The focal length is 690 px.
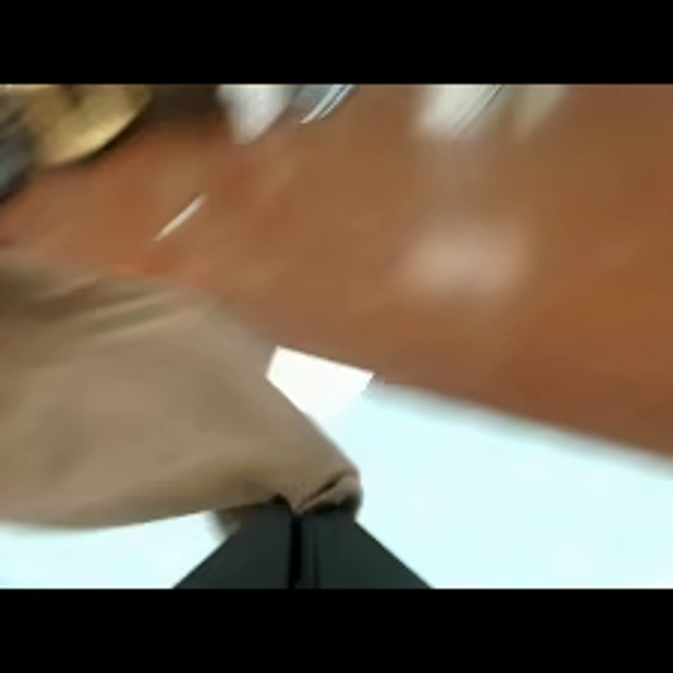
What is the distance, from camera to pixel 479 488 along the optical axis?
715 mm

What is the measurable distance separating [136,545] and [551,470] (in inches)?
17.84

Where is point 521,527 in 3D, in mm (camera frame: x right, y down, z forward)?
(227, 152, 682)

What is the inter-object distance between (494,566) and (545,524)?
0.220 feet

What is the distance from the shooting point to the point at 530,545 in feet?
2.20

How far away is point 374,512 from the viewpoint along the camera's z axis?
2.373ft

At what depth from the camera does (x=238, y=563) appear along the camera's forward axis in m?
0.14

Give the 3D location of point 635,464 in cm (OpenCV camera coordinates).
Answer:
(34.6, 9.1, 69.7)

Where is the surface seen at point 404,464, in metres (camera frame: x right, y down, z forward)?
(0.122, 0.098, 0.750)

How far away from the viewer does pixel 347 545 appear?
151 mm

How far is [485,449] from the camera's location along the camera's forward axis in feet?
2.43

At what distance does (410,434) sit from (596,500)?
199 mm

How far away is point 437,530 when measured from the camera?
2.287 feet

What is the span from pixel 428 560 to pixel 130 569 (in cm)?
31.9

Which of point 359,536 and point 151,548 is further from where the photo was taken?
point 151,548

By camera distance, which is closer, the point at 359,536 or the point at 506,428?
the point at 359,536

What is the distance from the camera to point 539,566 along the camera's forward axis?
25.85 inches

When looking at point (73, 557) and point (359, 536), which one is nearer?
point (359, 536)

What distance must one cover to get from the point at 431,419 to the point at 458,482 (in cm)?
8.4

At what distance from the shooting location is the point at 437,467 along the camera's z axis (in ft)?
2.43

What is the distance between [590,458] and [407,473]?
0.613 ft
